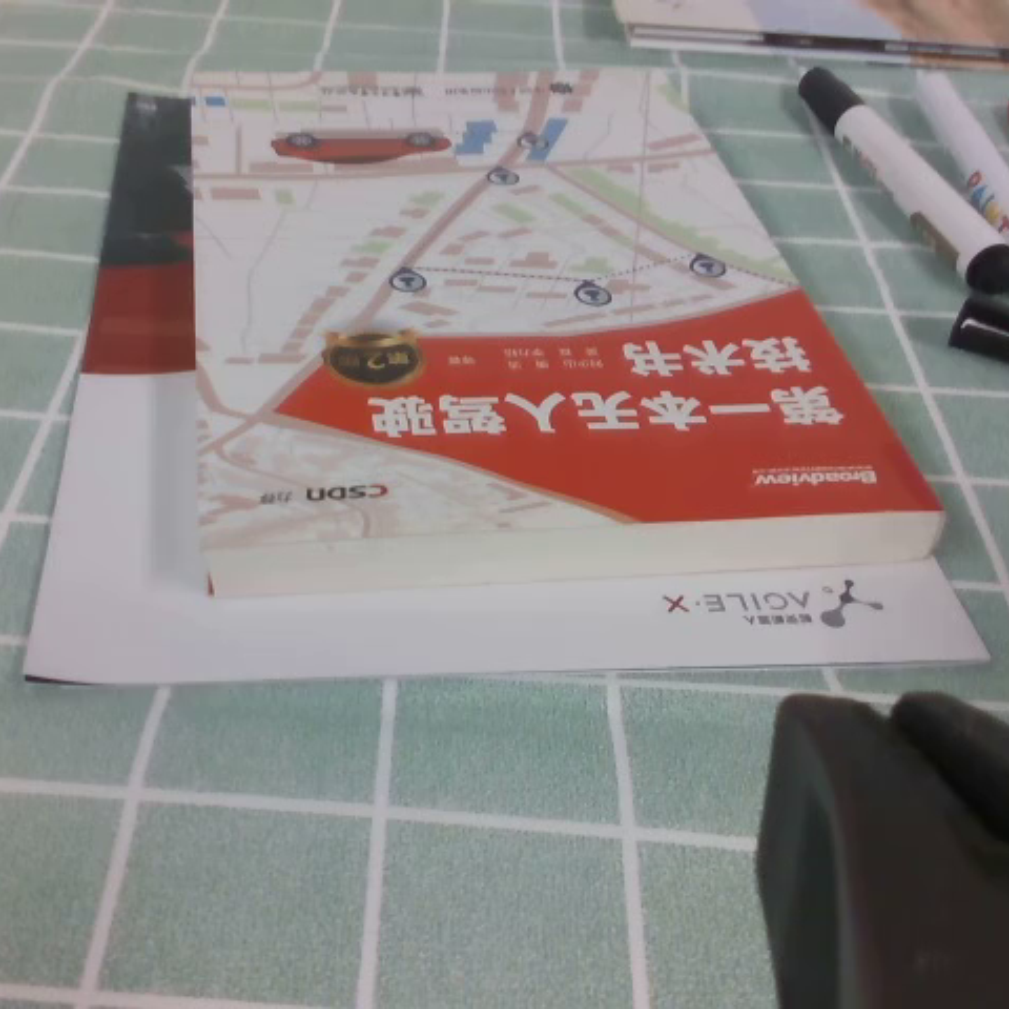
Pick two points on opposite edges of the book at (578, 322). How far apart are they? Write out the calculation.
Physical size ≈ 18.2 cm
Edges: (198, 339), (815, 312)
Size in the image = √((815 - 198)² + (339 - 312)²) = 618 px
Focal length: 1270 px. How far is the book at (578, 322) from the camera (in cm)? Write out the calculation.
Depth = focal length · physical size / size in the image = 1270 · 18.2 / 618 = 37.4 cm
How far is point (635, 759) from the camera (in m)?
0.274
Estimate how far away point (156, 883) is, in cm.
25.4
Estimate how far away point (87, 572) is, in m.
0.320
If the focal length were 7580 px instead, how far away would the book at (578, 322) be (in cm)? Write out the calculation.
Depth = focal length · physical size / size in the image = 7580 · 18.2 / 618 = 223.2 cm
